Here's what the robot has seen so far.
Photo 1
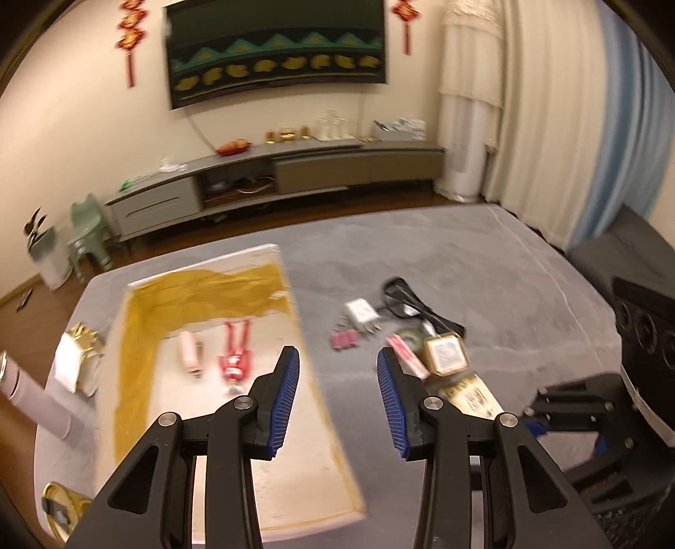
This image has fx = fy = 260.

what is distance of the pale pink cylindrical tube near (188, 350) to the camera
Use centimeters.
Roughly 30.1 cm.
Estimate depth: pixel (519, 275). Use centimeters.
Roughly 45.2 cm.
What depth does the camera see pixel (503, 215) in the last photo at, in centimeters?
Roughly 66.4 cm.
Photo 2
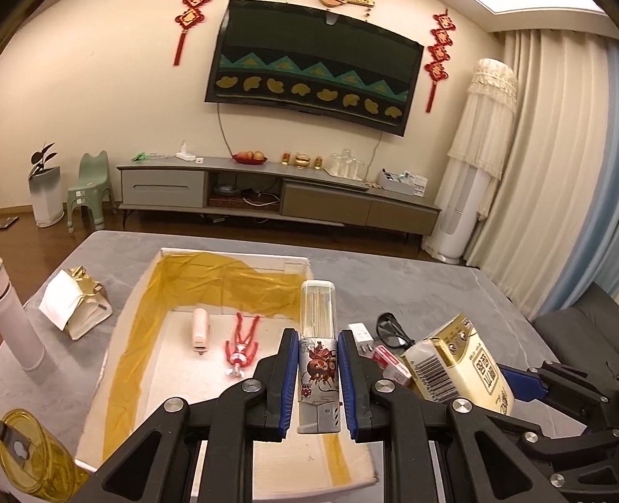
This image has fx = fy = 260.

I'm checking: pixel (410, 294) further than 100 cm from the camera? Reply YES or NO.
NO.
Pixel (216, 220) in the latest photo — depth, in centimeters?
Roughly 175.0 cm.
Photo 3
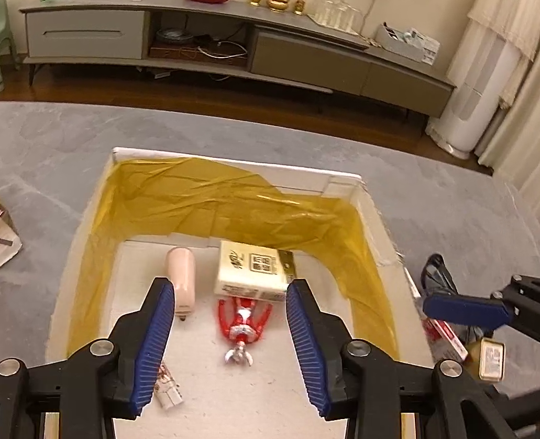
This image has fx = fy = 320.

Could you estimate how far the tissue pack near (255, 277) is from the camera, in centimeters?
Roughly 28.4 cm.
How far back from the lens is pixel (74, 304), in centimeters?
Roughly 16.9 cm.
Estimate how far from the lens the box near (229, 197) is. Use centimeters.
Roughly 28.4 cm.
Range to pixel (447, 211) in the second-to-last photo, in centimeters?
Roughly 178.5 cm.
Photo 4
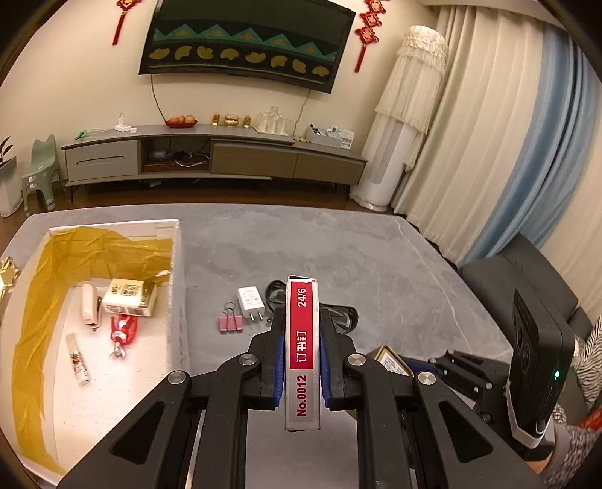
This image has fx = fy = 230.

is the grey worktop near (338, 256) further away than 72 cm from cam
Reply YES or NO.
NO.
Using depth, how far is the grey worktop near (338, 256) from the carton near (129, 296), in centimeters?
Roughly 40.7 cm.
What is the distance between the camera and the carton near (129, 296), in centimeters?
Roughly 24.4 cm.
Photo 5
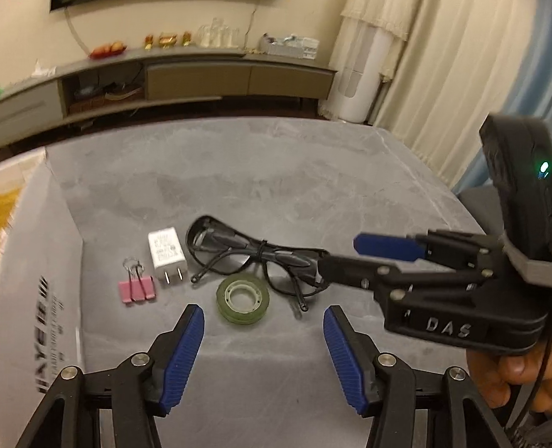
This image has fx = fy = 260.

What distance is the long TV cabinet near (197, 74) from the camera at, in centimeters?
Roughly 114.5 cm.
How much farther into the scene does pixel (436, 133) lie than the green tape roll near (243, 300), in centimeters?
Roughly 118.0 cm.
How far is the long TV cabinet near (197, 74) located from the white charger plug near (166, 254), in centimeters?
Roughly 128.4 cm.
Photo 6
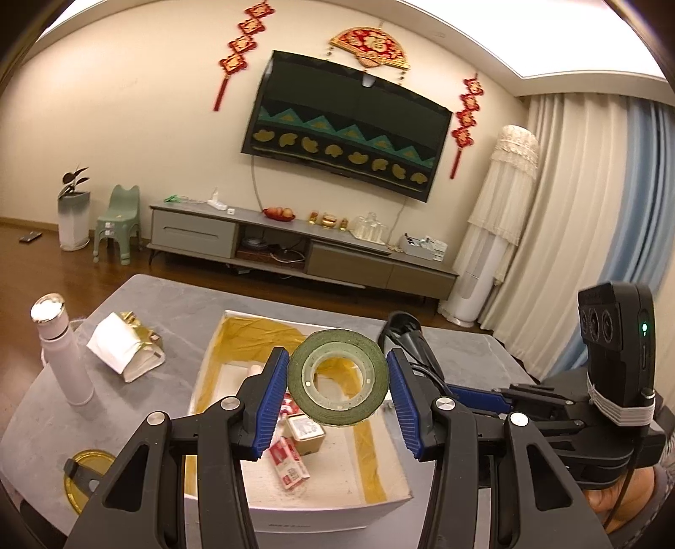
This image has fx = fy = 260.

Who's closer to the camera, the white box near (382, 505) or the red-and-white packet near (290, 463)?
The white box.
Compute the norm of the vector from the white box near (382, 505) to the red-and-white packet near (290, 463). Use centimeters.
Roughly 14.3 cm.
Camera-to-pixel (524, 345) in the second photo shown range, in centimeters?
Roughly 45.3 cm.
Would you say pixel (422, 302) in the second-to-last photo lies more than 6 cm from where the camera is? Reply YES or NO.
YES.
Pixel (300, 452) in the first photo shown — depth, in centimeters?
Roughly 24.0 cm.
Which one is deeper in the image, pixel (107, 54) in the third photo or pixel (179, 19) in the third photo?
Pixel (179, 19) in the third photo.
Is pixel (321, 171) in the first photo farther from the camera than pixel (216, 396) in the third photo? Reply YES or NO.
YES.
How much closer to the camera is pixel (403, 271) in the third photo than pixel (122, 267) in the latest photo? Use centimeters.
114.1 cm.
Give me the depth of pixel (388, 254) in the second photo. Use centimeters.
Roughly 179.1 cm.
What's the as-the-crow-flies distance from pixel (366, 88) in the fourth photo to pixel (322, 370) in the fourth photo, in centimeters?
Roughly 219.6 cm.
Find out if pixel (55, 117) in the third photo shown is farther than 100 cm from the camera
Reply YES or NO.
NO.
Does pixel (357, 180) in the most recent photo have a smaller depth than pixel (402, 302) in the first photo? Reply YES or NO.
NO.
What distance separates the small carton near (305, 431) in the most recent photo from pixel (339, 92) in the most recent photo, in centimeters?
Roughly 188.0 cm.
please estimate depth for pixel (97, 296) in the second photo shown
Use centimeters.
Roughly 30.5 cm.
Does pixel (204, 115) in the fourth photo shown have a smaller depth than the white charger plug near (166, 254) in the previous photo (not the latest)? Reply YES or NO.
NO.
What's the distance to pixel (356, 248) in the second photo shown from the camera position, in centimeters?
Roughly 176.4 cm.
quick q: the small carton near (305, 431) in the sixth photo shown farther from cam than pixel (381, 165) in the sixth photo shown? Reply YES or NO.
NO.
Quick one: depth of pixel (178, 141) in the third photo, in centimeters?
Roughly 45.3 cm.
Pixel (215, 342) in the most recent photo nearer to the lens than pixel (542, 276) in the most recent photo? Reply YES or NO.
YES.
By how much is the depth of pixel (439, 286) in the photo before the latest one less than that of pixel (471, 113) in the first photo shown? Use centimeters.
120.4 cm.
